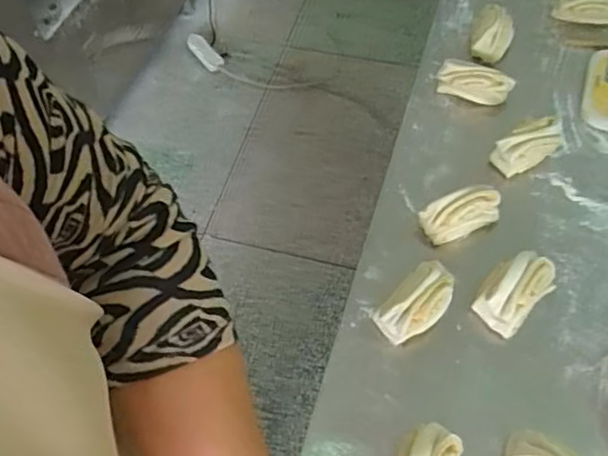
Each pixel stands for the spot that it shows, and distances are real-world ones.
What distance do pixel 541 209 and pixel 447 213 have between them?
12.9cm

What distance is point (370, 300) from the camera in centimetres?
66.1

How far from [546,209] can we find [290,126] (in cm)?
118.2

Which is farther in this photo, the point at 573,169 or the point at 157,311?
the point at 573,169

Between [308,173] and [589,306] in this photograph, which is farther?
[308,173]

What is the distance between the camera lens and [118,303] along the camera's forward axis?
0.351m

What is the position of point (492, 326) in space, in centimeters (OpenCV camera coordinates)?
(19.6, 10.3, 63.1)

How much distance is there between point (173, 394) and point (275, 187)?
53.99 inches

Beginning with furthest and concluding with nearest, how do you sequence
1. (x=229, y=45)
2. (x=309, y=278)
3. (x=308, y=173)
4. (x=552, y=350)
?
(x=229, y=45) > (x=308, y=173) > (x=309, y=278) > (x=552, y=350)

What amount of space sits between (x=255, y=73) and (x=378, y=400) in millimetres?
1536

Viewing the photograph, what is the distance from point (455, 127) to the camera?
0.795 meters

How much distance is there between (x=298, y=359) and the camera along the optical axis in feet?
4.654

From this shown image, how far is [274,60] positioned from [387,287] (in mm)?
1433

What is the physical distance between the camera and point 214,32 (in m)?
1.983

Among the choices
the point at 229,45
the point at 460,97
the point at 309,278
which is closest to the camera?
the point at 460,97

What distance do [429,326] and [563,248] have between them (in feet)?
0.638

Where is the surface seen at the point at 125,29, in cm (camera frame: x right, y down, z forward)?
(-55.4, -61.4, 187.8)

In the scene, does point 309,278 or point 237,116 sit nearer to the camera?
point 309,278

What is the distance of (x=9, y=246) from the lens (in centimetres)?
19.1

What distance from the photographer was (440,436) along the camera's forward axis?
0.539 metres

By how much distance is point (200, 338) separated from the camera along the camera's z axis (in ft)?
1.178

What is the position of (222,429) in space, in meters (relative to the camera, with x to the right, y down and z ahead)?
(-0.047, 0.116, 0.350)

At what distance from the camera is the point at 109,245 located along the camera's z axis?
13.65 inches
